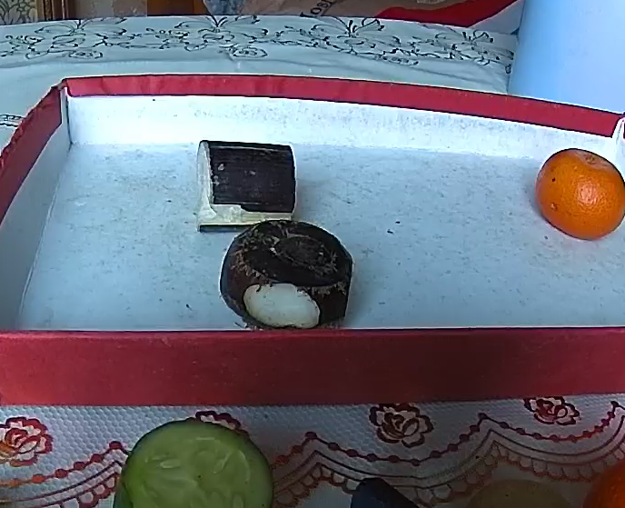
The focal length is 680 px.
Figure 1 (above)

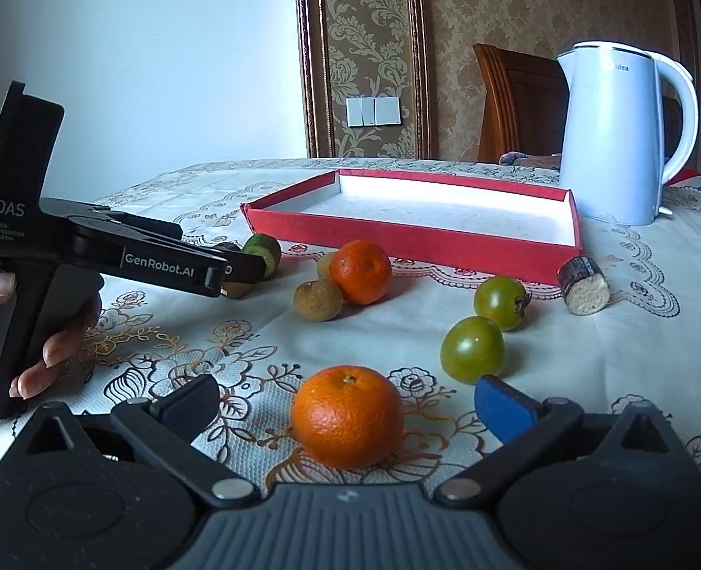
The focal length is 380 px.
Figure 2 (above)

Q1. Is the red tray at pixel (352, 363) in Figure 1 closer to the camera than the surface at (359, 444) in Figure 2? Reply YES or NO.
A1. NO

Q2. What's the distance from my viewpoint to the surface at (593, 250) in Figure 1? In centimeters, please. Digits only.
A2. 29.0

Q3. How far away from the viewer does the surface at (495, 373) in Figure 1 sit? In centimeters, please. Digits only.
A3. 19.1

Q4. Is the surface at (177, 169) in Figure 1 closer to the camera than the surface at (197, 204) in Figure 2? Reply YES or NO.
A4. YES

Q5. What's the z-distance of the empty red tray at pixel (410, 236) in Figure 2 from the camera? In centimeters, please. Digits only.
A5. 31.3

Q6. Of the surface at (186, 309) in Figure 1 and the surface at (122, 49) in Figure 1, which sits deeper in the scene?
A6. surface at (122, 49) in Figure 1

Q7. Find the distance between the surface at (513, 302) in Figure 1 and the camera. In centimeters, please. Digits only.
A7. 24.8

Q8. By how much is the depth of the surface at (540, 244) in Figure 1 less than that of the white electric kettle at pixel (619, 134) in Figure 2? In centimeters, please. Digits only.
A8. 8.3

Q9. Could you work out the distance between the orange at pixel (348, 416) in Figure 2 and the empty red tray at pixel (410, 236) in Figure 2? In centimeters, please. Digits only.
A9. 20.9

